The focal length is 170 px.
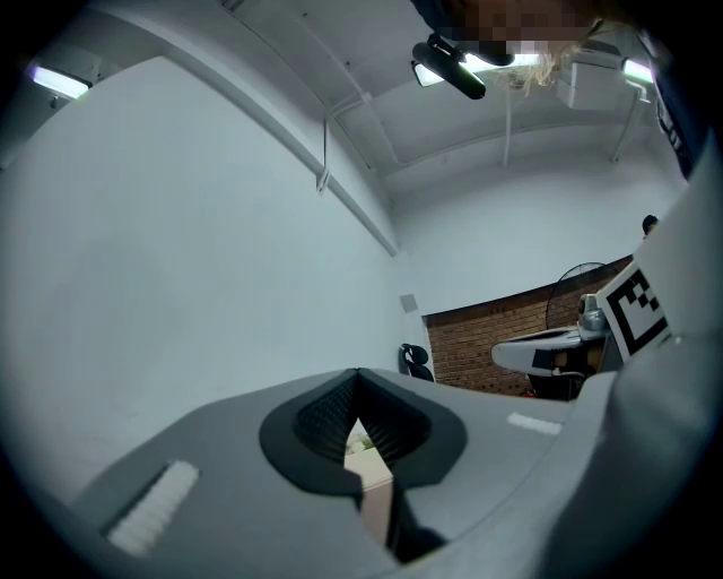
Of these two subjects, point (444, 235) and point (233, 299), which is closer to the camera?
point (233, 299)

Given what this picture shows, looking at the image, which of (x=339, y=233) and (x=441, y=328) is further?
(x=441, y=328)

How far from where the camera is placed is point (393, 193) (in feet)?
7.539

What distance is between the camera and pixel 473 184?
1789 millimetres

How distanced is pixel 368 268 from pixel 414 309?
890 millimetres

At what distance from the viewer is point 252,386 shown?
0.355 metres

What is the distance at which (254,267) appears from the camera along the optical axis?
452 millimetres

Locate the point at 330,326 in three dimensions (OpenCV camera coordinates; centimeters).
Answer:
(-10.7, 16.0, 69.0)

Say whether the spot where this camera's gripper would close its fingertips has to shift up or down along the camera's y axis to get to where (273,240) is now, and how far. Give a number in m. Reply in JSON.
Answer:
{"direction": "up", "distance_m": 0.214}

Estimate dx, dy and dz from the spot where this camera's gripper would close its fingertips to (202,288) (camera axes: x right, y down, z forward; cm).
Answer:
(-35.9, -5.0, 20.3)

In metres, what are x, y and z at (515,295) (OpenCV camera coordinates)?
(1.696, 0.087, 1.425)

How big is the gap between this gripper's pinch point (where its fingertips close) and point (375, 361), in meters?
0.928

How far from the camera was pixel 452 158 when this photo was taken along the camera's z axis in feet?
5.622

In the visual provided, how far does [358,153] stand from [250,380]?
2.164 m

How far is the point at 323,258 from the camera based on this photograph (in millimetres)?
768

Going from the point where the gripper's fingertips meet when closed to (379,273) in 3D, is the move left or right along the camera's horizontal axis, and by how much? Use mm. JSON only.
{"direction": "right", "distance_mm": 178}

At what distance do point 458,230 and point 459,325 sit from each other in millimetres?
1110

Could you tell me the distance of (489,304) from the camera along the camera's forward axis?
1.574m

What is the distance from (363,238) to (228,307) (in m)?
1.070

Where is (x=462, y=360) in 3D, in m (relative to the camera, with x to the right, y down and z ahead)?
(1.162, 0.795, 1.608)

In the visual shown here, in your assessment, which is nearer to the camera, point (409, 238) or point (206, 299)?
point (206, 299)

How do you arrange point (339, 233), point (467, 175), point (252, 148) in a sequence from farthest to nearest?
point (467, 175) → point (339, 233) → point (252, 148)

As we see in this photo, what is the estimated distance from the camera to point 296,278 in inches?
23.23

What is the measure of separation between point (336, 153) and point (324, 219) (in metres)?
0.705

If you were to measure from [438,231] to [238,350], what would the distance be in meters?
2.206

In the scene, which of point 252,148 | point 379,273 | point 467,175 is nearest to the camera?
point 252,148

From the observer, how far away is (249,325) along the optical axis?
0.398 metres
